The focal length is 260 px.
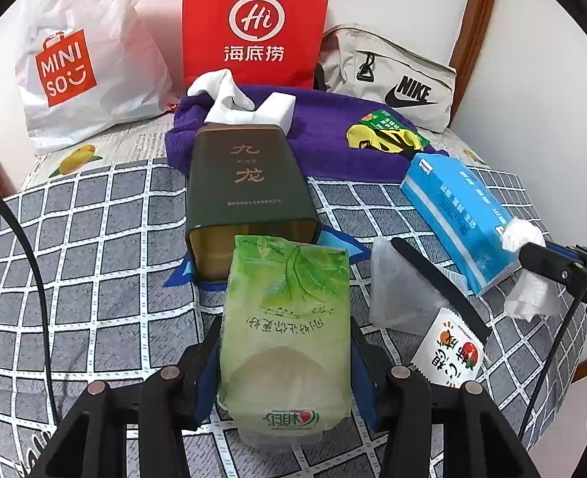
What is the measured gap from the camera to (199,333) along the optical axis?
5.75 inches

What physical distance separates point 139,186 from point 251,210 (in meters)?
0.15

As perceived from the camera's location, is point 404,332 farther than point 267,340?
Yes

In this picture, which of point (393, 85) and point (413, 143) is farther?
point (393, 85)

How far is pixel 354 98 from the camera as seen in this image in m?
0.41

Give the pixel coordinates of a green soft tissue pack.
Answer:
(284, 301)

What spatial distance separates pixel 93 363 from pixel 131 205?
0.14 metres

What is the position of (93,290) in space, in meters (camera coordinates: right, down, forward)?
(-0.152, 0.036, 0.151)

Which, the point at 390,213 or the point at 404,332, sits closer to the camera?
the point at 404,332

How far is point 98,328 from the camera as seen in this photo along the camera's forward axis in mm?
135

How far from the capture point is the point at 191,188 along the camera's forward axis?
15.1cm

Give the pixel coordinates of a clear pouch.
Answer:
(402,288)

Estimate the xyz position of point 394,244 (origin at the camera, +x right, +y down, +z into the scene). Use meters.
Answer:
(0.094, 0.004, 0.230)

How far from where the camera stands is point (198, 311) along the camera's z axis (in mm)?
155

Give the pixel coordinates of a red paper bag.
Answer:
(255, 26)

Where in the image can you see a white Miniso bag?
(77, 64)

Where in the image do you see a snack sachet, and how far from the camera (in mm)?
(453, 351), 157 mm

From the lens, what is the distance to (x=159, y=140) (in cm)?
29.2

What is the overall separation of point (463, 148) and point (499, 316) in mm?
459

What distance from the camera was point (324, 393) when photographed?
80mm

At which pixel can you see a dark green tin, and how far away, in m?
(246, 186), 0.155 m

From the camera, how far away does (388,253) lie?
22.1 cm

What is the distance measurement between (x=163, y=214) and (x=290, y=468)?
21.3 cm
